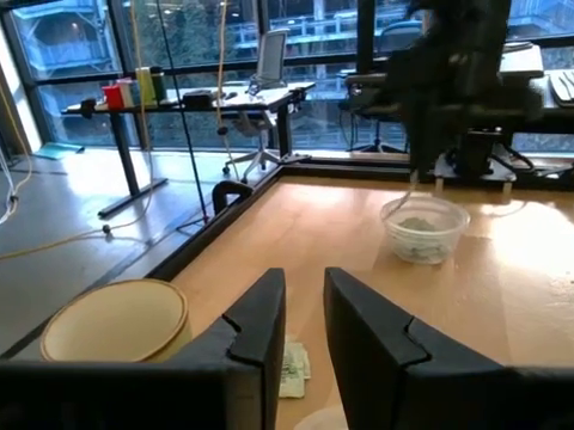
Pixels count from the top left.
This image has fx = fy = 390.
Between the cream cup located at (114,321) and the surface at (530,189), the lens is nearest to the cream cup located at (114,321).
From where the picture was taken, the surface at (449,117) is about 403 mm away.
The surface at (90,336) appears at a camera distance of 247 mm.
In the real scene, the cream cup located at (114,321) and the surface at (87,134) are separated by 4808 mm, point to point.
The surface at (160,301) has a depth from the camera of 276 mm.
Subtracting the depth of the surface at (449,235) from that of the surface at (57,151) gives 4038 mm.
